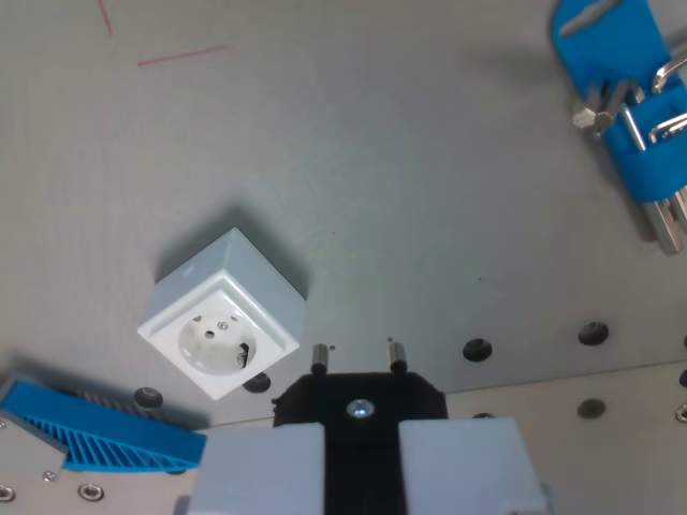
Q1. camera frame is x right, y down, z forward. where is the white socket, in millimeters?
A1. -62, 24, 350

